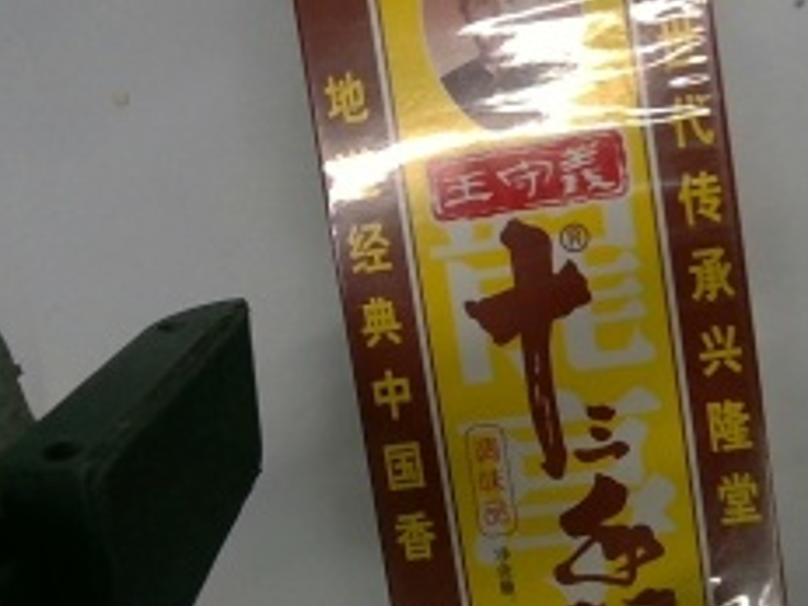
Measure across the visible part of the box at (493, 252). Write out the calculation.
True size ≈ 5.7 cm
Edge pixels: (340, 273), (735, 220)
Size in pixels = √((735 - 340)² + (273 - 220)²) = 399 px
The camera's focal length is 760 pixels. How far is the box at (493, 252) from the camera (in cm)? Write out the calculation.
Depth = focal length × true size / size in pixels = 760 × 5.7 / 399 = 10.9 cm
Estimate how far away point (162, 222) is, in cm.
14.1
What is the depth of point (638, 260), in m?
0.108
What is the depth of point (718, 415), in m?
0.109
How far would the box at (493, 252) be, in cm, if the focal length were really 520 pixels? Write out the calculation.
Depth = focal length × true size / size in pixels = 520 × 5.7 / 399 = 7.4 cm
